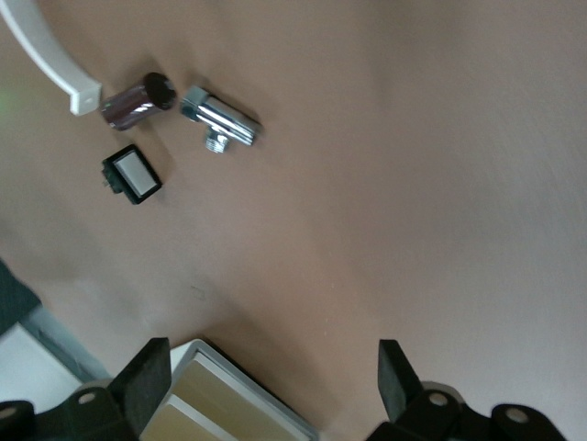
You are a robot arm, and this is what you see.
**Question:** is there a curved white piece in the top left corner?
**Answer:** Yes, there is

**Question:** Would the gripper have to move left or right to meet the chrome fitting located at (221, 120)? Tell me briefly.
**Answer:** My answer: left.

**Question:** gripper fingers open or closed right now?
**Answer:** Open

**Question:** vertical gripper-frame offset to the chrome fitting located at (221, 120) (centimeters)? Tell me briefly.
**Answer:** Around 12.9 centimetres up, I think.

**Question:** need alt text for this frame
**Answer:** Wrist-camera view of a few small parts, including a chrome fitting, on a smooth brownish surface.

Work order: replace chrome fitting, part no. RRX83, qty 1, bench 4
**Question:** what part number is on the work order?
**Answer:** RRX83

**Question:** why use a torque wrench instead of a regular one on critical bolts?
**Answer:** It lets you tighten to a set torque, so the bolt is neither too loose nor overstressed.

